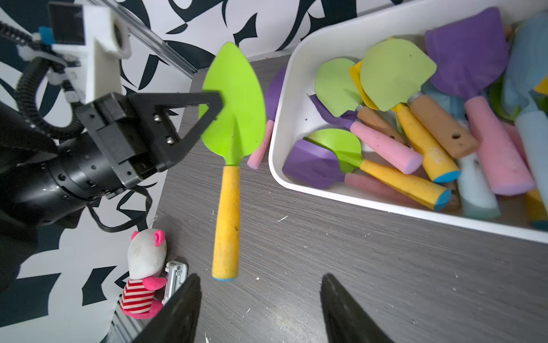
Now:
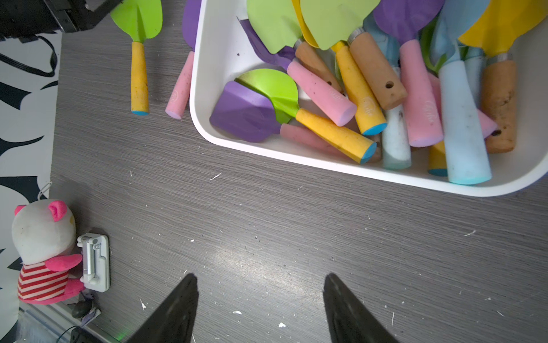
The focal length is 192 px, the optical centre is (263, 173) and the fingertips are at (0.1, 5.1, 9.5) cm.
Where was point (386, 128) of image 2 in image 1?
[461, 175]
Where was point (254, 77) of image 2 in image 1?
[320, 135]
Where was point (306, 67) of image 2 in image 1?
[368, 125]
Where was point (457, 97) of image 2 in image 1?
[543, 144]
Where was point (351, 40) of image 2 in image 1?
[411, 102]
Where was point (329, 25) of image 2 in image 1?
[387, 92]
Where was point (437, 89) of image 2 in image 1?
[516, 137]
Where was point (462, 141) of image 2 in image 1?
out of view
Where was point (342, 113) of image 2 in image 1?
[407, 162]
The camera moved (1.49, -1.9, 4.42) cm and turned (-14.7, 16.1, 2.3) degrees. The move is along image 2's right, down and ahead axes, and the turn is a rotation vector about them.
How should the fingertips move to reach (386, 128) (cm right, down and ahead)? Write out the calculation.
In image 1: (461, 175)
Lens distortion: small
Without the rotation = (461, 175) rotated by (14.7, -16.1, -2.3) degrees = (376, 123)
Parallax in x = 376 - 386 = -10 px
Pixels from centre = 376 - 263 = 113 px
Depth = (focal length * move right - pixels from centre * move ahead) / parallax = (192 * 1.49 - 113 * 4.42) / (-10) = (286.08 - 499.46) / (-10) = -213.38 / (-10) = 21.3 cm
Right of the camera ~ 13.7 cm
Down from the camera ~ -4.6 cm
Offset = (right, down, depth) - fingertips = (13.7, -4.6, 21.3) - (0.1, 5.1, 9.5) = (13.6, -9.7, 11.8) cm
Would closing now pinch that exact spot? no
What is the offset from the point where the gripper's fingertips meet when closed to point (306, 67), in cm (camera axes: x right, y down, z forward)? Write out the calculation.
In image 1: (368, 125)
Lens distortion: small
Without the rotation = (368, 125) rotated by (14.7, -16.1, -2.3) degrees = (309, 73)
Parallax in y = 73 - 67 = 6 px, too small to triangulate
Estimated depth ~ 24.2 cm
Right of the camera ~ 5.4 cm
Down from the camera ~ -12.4 cm
Offset = (right, down, depth) - fingertips = (5.4, -12.4, 24.2) - (0.1, 5.1, 9.5) = (5.3, -17.5, 14.7) cm
Would closing now pinch that exact spot? no
